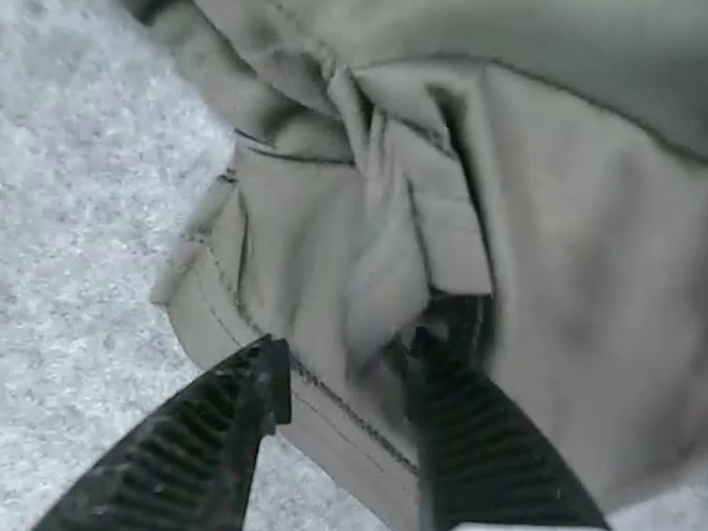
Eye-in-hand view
What's the depth to the spot at (386, 515)? A rough figure will do. -> Approximately 166 millimetres.
camera to the spot at (632, 501) distance pls
A rough figure will do. -> Around 162 millimetres.
Would you say the spot at (653, 410) or the spot at (197, 430) is farther from the camera? -> That would be the spot at (653, 410).
I'm wondering how far the spot at (386, 515) is from the spot at (197, 430). A rough figure will do. -> Somewhere around 83 millimetres.
I want to know how far the spot at (25, 20) is from the camera. A rough figure will do. -> 119 millimetres.
Which object, the spot at (111, 407) or the spot at (26, 198), has more distance to the camera? -> I think the spot at (111, 407).
The spot at (26, 198) to the spot at (632, 501), how far? A rough figure will do. -> Estimated: 162 millimetres.
